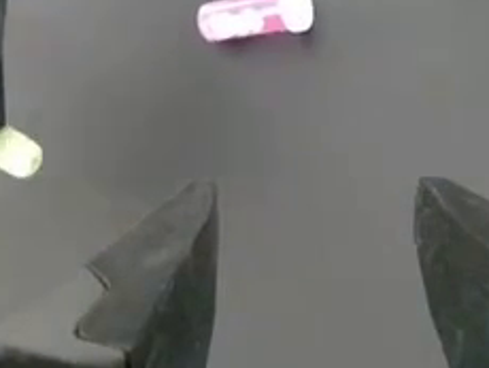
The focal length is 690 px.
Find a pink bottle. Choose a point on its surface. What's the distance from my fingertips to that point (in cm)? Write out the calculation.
Where the fingertips would meet: pixel (316, 203), depth ≈ 10.9 cm
Pink bottle: pixel (273, 11), depth ≈ 37.5 cm
Forward = object depth - fingertip depth = 37.5 - 10.9 = 26.6 cm
Right of the fingertips ≈ 0.2 cm
Down from the fingertips ≈ -5.9 cm
Total distance = √(forward² + right² + down²) = √(26.6² + 0.2² + (-5.9)²) = 27.2 cm
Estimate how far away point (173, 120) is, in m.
0.405
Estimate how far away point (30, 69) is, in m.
0.485
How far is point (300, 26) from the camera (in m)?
0.375
